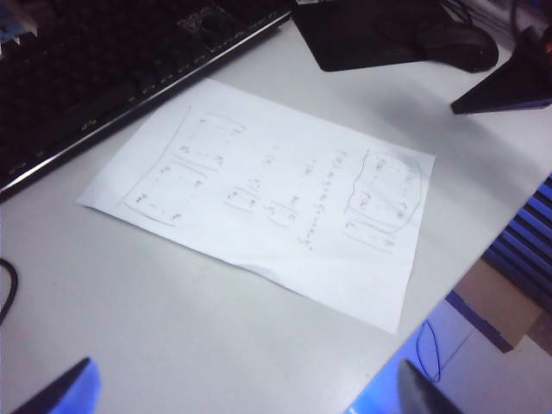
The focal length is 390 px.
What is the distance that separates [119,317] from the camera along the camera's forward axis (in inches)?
11.66

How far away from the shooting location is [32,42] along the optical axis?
0.390 meters

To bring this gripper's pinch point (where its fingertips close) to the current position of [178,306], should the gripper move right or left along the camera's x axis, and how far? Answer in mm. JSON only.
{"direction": "left", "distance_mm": 73}

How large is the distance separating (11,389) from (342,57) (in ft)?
1.592

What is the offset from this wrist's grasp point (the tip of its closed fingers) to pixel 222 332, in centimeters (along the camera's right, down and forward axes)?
(-3.7, 5.7, 20.3)

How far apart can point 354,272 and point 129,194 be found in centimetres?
21.4

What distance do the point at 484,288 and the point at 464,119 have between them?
0.955 m

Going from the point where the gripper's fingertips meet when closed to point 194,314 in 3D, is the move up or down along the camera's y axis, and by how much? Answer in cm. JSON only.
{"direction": "down", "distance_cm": 4.4}

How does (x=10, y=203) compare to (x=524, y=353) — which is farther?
(x=524, y=353)

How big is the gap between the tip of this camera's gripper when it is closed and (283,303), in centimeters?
22.5

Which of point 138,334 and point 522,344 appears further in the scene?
point 522,344

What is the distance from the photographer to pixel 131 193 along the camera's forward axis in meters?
0.360

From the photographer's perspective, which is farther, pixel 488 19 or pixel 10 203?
pixel 488 19

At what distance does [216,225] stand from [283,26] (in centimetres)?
33.5

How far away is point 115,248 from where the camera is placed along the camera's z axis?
0.327 meters

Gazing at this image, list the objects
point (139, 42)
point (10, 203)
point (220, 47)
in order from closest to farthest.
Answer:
point (10, 203) → point (139, 42) → point (220, 47)

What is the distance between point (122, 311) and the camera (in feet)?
0.981

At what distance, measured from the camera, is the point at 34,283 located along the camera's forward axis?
304 millimetres

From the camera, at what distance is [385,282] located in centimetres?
33.7

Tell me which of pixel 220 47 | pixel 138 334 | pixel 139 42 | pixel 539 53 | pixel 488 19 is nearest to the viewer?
pixel 138 334

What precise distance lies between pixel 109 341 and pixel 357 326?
0.187m

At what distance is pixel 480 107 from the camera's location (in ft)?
1.150

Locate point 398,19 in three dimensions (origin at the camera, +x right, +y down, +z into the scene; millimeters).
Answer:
(169, -277, 579)

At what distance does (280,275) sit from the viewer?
12.96 inches

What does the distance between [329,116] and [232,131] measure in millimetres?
114

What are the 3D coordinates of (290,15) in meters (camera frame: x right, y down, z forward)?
(0.009, -0.252, 0.514)

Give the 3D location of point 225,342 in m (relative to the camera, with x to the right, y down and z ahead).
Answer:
(-0.043, 0.101, 0.294)
